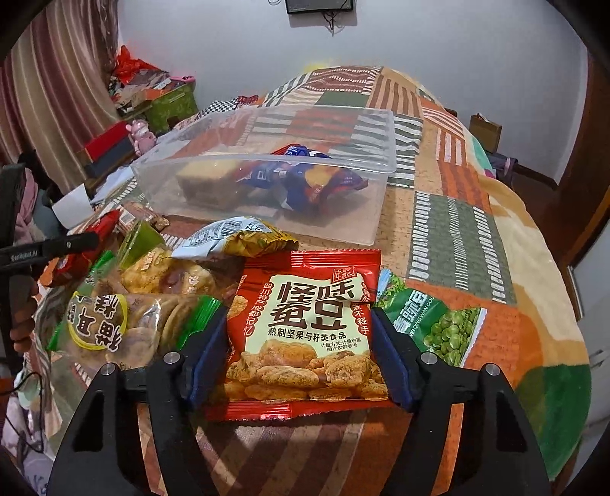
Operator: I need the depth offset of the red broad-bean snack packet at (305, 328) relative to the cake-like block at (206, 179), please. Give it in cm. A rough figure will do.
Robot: -8
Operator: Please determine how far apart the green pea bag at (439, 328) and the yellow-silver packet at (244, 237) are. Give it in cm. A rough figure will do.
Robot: 12
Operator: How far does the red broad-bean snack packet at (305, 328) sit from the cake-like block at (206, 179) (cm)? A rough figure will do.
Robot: 15
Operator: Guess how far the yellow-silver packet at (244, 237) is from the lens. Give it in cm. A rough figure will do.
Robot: 14
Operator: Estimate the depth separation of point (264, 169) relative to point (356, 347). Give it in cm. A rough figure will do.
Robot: 6
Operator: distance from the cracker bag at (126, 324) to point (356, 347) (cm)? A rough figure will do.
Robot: 10
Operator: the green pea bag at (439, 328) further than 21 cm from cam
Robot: no
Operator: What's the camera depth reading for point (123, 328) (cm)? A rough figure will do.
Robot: 8
